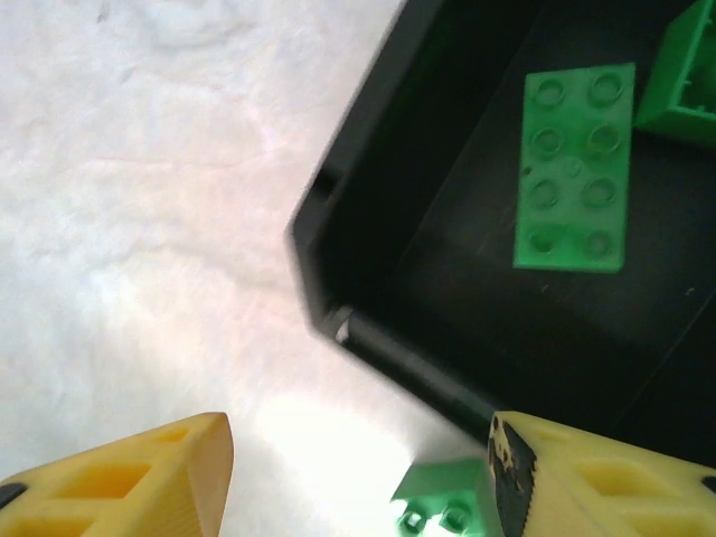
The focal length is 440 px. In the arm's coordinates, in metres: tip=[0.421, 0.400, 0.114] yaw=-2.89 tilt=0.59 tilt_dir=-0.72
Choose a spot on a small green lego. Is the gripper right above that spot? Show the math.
Small green lego: pixel (445, 498)
Spot straight below the gripper: (417, 380)
Error right in the image ≈ 0.005 m
Error up in the image ≈ -0.044 m
Image right, in the arm's axes = (cos(yaw), sin(yaw)) = (cos(-2.89), sin(-2.89)) = (-0.969, -0.249)
Image up, in the arm's axes = (-sin(yaw), cos(yaw)) = (0.249, -0.969)
Move = error right × image right + error up × image up = 0.005 × (-0.969, -0.249) + (-0.044) × (0.249, -0.969) = (-0.016, 0.041) m
New position = tip + move = (0.421, 0.400) + (-0.016, 0.041) = (0.405, 0.441) m
Length of the move = √((-0.016)² + 0.041²) = 0.044 m
Lined up (within 0.02 m)? 0.044 ≥ 0.02, so no
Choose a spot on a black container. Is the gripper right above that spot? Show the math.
Black container: pixel (404, 224)
Spot straight below the gripper: (417, 380)
Error right in the image ≈ -0.011 m
Error up in the image ≈ 0.054 m
Image right, in the arm's axes = (cos(yaw), sin(yaw)) = (cos(-2.89), sin(-2.89)) = (-0.969, -0.249)
Image up, in the arm's axes = (-sin(yaw), cos(yaw)) = (0.249, -0.969)
Move = error right × image right + error up × image up = -0.011 × (-0.969, -0.249) + 0.054 × (0.249, -0.969) = (0.024, -0.050) m
New position = tip + move = (0.421, 0.400) + (0.024, -0.050) = (0.445, 0.350) m
Length of the move = √(0.024² + (-0.050)²) = 0.055 m
Lined up (within 0.02 m)? 0.055 ≥ 0.02, so no
